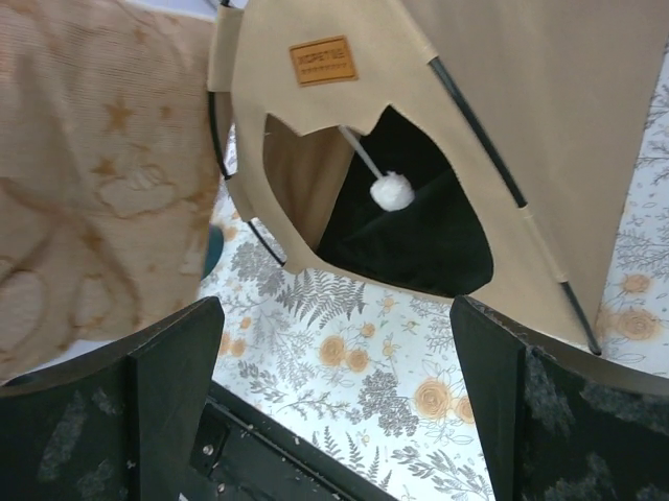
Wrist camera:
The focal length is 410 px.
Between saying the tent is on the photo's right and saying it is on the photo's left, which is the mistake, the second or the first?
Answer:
the second
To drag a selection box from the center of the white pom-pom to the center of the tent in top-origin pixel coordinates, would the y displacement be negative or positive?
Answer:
negative
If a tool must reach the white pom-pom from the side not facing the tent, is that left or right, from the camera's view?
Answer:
left
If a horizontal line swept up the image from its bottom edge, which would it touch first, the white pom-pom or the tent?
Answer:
the white pom-pom
